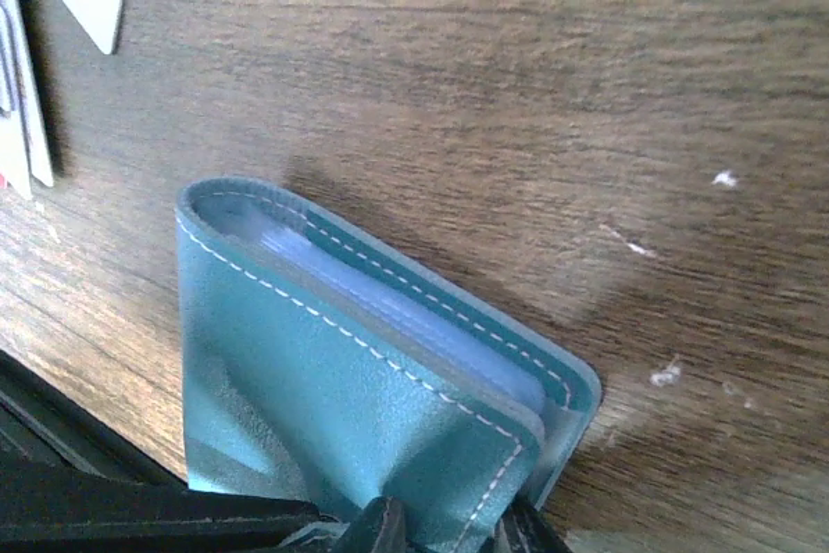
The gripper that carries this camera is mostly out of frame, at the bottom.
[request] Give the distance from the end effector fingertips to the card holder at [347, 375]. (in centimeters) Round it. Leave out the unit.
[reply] 3
